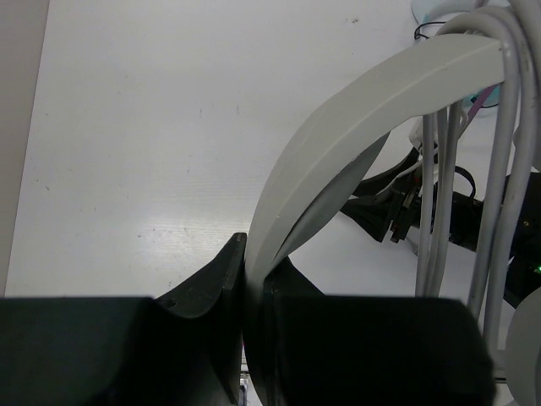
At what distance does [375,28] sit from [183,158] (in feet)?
1.34

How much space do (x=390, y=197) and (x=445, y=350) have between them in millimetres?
364

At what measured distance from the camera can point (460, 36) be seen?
0.08 metres

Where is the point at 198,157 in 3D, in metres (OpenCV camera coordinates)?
(-0.120, -0.080, 0.553)

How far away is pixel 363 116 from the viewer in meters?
0.08

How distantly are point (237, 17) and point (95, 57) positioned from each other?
267 mm

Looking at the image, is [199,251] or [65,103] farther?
[65,103]

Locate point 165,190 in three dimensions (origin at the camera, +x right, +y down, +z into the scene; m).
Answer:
(-0.173, -0.025, 0.544)

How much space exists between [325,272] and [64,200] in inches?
17.46

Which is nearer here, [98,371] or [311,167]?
[98,371]

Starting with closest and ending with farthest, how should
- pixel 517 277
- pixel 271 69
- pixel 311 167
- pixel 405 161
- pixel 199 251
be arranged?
pixel 311 167
pixel 517 277
pixel 405 161
pixel 199 251
pixel 271 69

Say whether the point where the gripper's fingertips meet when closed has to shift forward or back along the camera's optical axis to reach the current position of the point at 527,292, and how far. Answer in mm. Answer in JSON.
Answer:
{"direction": "forward", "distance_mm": 173}

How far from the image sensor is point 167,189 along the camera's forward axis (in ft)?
1.79

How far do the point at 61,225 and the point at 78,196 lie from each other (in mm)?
54

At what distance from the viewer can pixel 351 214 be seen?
0.44m

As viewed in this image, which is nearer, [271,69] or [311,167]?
[311,167]

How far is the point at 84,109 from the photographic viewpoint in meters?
0.58

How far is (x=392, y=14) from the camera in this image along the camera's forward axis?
586mm

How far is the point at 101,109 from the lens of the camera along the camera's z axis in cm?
57.5

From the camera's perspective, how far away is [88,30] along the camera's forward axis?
0.60m

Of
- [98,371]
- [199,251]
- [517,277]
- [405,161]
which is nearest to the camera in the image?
[98,371]

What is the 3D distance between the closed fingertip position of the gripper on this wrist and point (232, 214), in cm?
38.8

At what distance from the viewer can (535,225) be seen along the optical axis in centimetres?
27.9

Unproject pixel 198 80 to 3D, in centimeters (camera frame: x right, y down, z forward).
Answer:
(-12.6, -21.9, 57.7)

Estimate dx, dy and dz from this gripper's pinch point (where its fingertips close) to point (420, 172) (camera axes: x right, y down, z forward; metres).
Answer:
(0.169, -0.053, 0.210)

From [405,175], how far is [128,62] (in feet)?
1.68

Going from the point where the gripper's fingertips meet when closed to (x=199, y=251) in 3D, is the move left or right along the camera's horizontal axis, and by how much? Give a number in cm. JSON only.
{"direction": "left", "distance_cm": 10.7}
